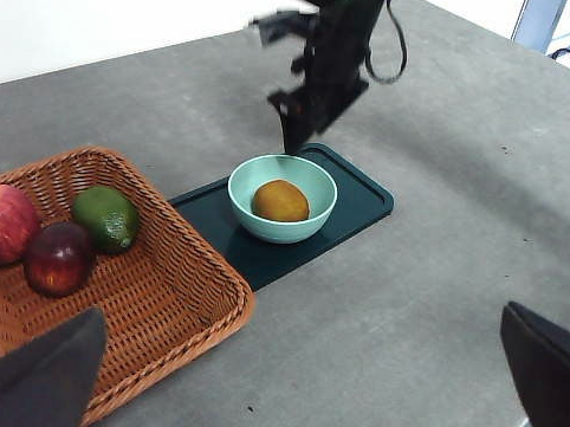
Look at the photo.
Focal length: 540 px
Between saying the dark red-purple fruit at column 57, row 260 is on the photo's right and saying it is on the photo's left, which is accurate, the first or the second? The second
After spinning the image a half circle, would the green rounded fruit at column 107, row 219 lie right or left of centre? Right
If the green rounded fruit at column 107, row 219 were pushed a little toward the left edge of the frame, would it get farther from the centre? Yes
